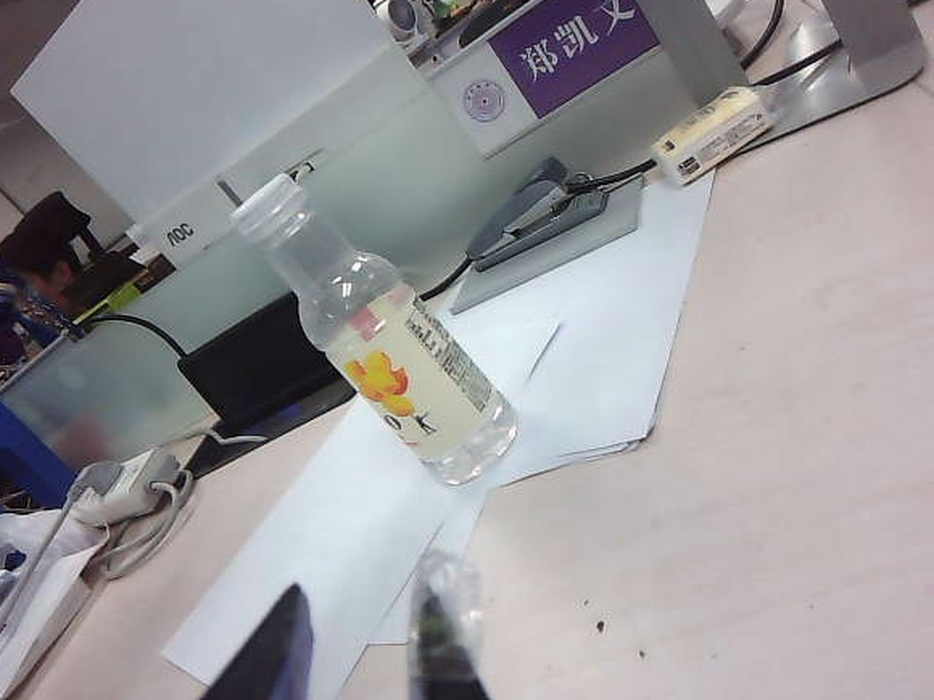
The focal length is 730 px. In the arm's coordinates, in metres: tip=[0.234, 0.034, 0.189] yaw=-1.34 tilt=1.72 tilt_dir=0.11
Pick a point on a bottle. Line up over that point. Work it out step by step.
Bottle: at (388, 353)
Spot straight below the gripper: below the image
Gap right in the image ~ -0.070 m
Gap up in the image ~ 0.288 m
Image right, in the arm's axes = (cos(yaw), sin(yaw)) = (cos(-1.34), sin(-1.34)) = (0.229, -0.973)
Image up, in the arm's axes = (-sin(yaw), cos(yaw)) = (0.973, 0.229)
Move = gap right * image right + gap up * image up = -0.070 * (0.229, -0.973) + 0.288 * (0.973, 0.229) = (0.264, 0.134) m
Goal = tip + move = (0.234, 0.034) + (0.264, 0.134) = (0.498, 0.168) m
Distance to move = sqrt(0.264**2 + 0.134**2) = 0.296 m
Already lined up (within 0.02 m)? 0.296 >= 0.02, so no
